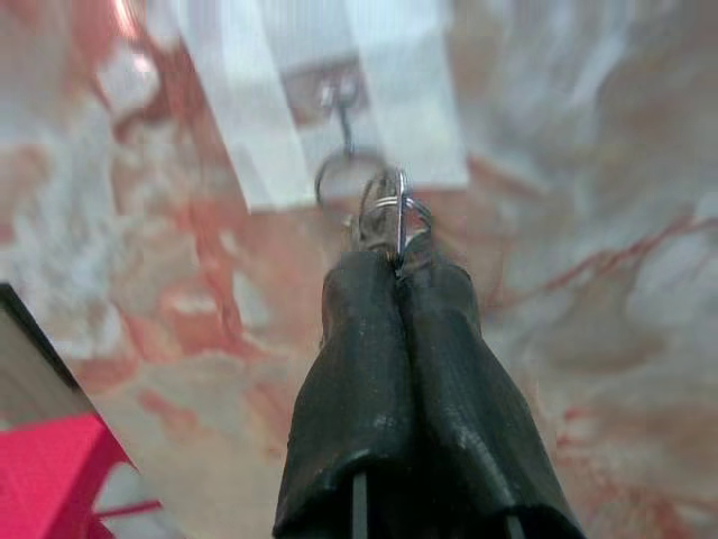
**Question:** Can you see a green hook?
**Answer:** no

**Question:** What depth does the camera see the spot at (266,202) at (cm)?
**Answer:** The depth is 22.0 cm.

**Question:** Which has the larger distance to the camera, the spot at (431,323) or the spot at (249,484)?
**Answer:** The farther one is the spot at (249,484).

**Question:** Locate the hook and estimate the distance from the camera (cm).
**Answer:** (336,94), 19.2 cm

